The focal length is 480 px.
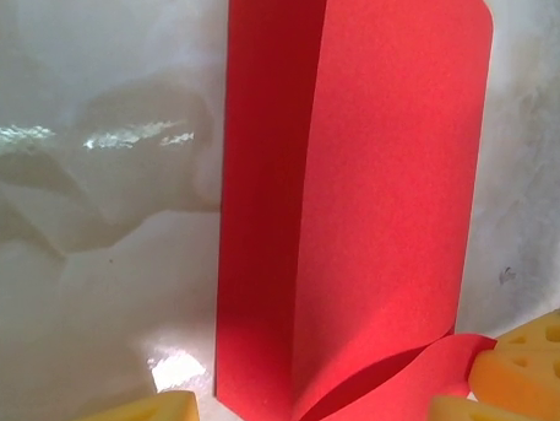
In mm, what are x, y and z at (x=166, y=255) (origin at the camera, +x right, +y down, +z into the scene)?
(-22, 9, 95)

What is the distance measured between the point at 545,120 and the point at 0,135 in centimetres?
19.1

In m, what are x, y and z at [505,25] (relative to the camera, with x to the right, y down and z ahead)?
(0.075, -0.062, 0.160)

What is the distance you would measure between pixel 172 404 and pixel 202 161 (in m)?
0.046

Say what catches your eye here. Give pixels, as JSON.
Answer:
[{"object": "paper", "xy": [354, 187]}]

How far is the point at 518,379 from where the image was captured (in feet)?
0.409

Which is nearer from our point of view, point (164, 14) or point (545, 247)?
point (164, 14)

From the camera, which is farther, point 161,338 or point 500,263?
point 500,263

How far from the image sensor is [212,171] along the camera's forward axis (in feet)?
0.324

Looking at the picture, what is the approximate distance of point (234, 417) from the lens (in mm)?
113

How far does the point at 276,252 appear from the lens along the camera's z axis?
0.094m

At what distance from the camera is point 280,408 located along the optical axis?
0.096 meters

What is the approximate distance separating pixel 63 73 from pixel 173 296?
45mm

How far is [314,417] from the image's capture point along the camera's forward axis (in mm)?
98

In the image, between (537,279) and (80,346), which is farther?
(537,279)

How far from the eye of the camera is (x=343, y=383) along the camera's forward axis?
0.336 feet

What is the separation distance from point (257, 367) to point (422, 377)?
0.168 feet

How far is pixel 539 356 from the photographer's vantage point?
13.1 centimetres
